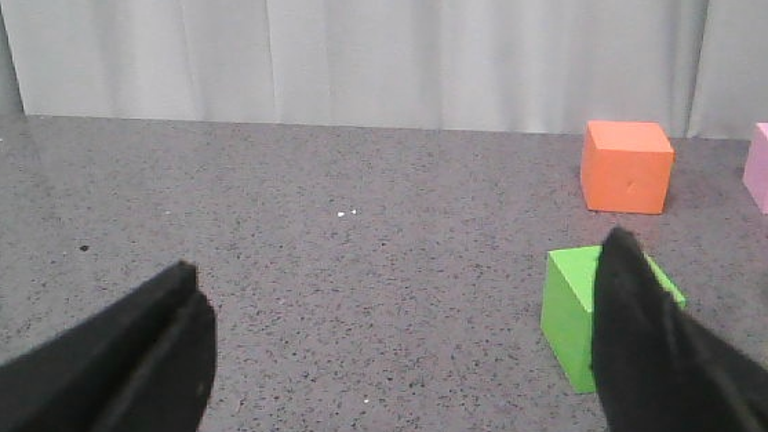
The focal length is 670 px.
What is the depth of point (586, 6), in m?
0.671
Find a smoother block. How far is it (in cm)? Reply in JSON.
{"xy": [626, 155], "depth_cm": 55.9}
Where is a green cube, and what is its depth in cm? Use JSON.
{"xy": [568, 298], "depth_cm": 40.2}
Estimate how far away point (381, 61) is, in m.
0.714
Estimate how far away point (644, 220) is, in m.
0.577
